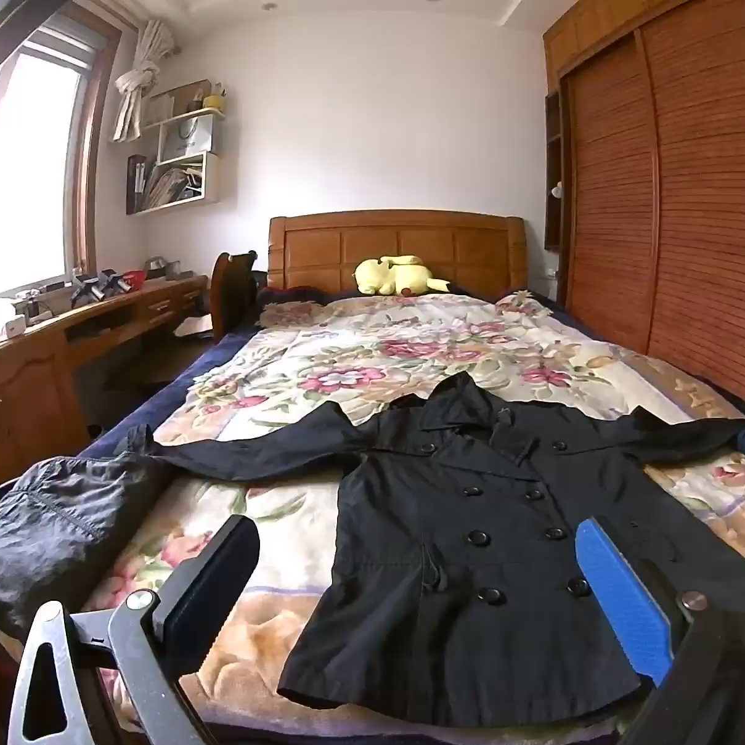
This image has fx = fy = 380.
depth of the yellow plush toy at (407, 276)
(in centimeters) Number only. 170.1
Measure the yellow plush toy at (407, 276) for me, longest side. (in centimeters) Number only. 35.9
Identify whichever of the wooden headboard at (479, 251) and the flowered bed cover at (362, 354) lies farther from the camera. wooden headboard
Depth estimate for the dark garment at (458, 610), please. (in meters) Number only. 0.289
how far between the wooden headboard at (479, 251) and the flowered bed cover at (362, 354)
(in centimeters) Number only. 116.3
